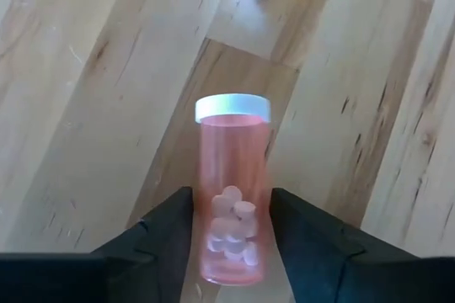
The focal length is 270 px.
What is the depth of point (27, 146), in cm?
10.9
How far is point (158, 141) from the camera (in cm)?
10.8
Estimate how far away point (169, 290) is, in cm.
7.0
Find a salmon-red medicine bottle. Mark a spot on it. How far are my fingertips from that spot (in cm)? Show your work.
Where the fingertips would meet: pixel (237, 201), depth ~ 11.0 cm
Salmon-red medicine bottle: pixel (232, 114), depth ~ 9.1 cm
Ahead = object depth - fingertip depth = 9.1 - 11.0 = -1.9 cm
Right of the fingertips ~ -0.4 cm
Down from the fingertips ~ -3.2 cm
Distance = sqrt(ahead**2 + right**2 + down**2) = sqrt((-1.9)**2 + (-0.4)**2 + (-3.2)**2) = 3.7 cm
